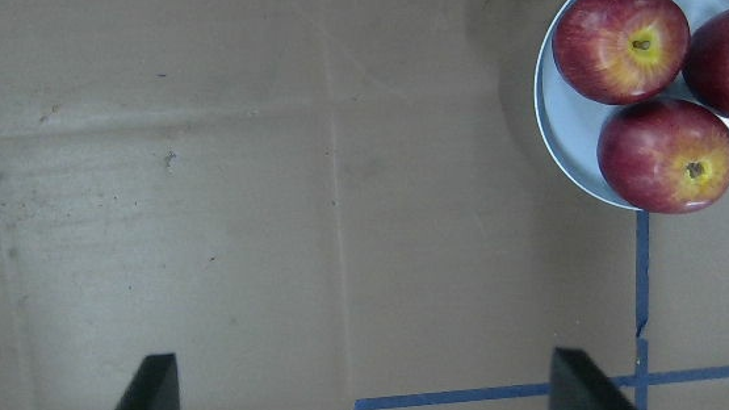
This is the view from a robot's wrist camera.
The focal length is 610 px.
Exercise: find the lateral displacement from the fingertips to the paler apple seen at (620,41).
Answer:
That's 171 mm to the right.
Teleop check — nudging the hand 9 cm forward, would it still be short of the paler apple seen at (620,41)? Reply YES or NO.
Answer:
YES.
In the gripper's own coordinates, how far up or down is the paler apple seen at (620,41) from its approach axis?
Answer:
It's 100 mm up.
